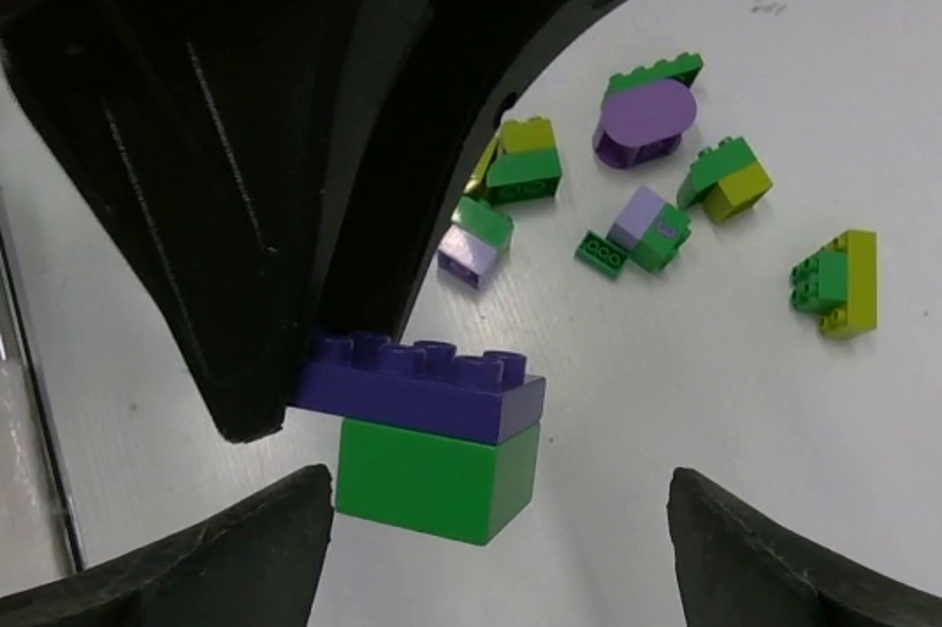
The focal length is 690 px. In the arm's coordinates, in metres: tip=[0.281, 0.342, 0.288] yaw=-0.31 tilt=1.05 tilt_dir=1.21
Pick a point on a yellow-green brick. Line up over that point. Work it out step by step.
Yellow-green brick: at (853, 320)
Going straight down, the gripper lands at: (497, 482)
Gap right in the image ≈ 0.229 m
Gap up in the image ≈ 0.112 m
Image right, in the arm's axes = (cos(yaw), sin(yaw)) = (cos(-0.31), sin(-0.31)) = (0.952, -0.305)
Image up, in the arm's axes = (-sin(yaw), cos(yaw)) = (0.305, 0.952)
Move = gap right × image right + gap up × image up = 0.229 × (0.952, -0.305) + 0.112 × (0.305, 0.952) = (0.252, 0.037) m
Goal = tip + move = (0.281, 0.342) + (0.252, 0.037) = (0.533, 0.379) m
Distance to move = √(0.252² + 0.037²) = 0.255 m
Already lined up (within 0.02 m)? 0.255 ≥ 0.02, so no
